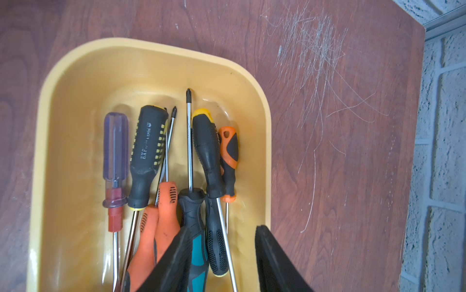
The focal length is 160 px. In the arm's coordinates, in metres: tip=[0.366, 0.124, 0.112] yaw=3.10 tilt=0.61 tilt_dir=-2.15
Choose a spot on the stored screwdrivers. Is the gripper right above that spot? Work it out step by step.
Stored screwdrivers: at (148, 151)
Where the gripper would land: (201, 201)
Gap right in the image ≈ -0.050 m
Gap up in the image ≈ 0.046 m
Image right, in the arm's axes = (cos(yaw), sin(yaw)) = (cos(3.10), sin(3.10)) = (-0.999, 0.042)
Image up, in the arm's axes = (-sin(yaw), cos(yaw)) = (-0.042, -0.999)
Move = gap right × image right + gap up × image up = -0.050 × (-0.999, 0.042) + 0.046 × (-0.042, -0.999) = (0.048, -0.048) m
Target = tip + move = (0.366, 0.124) + (0.048, -0.048) = (0.414, 0.076) m
Length of the move = √(0.048² + (-0.048)²) = 0.068 m
Lined up (within 0.02 m)? 0.068 ≥ 0.02, so no
